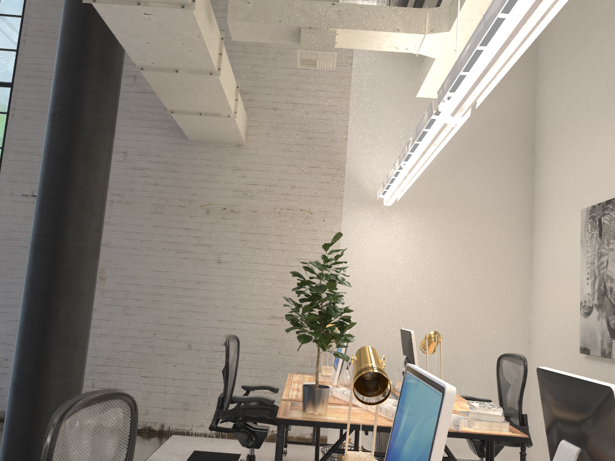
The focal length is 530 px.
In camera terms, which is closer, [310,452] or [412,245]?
[310,452]

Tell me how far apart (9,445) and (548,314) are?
4.66m

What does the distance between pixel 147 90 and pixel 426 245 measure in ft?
11.1

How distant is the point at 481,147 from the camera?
563cm

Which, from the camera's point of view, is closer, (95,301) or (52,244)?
(52,244)

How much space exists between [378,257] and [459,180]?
3.89 ft

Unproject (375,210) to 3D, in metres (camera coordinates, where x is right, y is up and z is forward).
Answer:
(0.70, 0.29, 5.55)

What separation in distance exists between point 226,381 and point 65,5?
332 cm

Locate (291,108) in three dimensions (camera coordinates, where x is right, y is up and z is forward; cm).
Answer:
(-17, 139, 569)

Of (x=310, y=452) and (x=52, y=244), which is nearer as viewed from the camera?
(x=52, y=244)

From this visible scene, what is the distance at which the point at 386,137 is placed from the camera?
18.5ft

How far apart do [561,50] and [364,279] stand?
9.64 feet

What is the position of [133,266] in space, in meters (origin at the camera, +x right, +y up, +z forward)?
(-1.80, -0.28, 5.48)

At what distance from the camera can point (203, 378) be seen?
5.34 meters

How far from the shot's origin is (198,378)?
17.5ft

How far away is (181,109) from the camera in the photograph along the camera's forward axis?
472 centimetres

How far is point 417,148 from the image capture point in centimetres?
364

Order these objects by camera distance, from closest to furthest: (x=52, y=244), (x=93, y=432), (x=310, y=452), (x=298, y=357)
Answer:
(x=93, y=432), (x=52, y=244), (x=310, y=452), (x=298, y=357)

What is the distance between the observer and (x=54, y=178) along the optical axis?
4141 millimetres

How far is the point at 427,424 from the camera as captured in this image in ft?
4.06

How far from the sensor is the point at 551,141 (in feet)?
17.2

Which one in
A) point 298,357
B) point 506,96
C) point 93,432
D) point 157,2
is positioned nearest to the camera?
point 93,432

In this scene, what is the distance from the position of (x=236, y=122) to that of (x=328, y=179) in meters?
1.17
